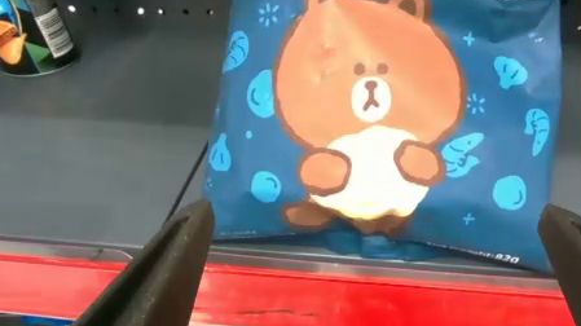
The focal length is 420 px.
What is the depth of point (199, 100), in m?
0.351
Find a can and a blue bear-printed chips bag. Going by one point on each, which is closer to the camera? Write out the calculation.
Can: pixel (20, 27), depth ≈ 35.2 cm
Blue bear-printed chips bag: pixel (387, 117), depth ≈ 19.0 cm
Compare the depths: 19.0 < 35.2
Closer to the camera: blue bear-printed chips bag
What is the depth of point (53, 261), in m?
0.249
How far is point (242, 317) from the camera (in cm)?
24.9
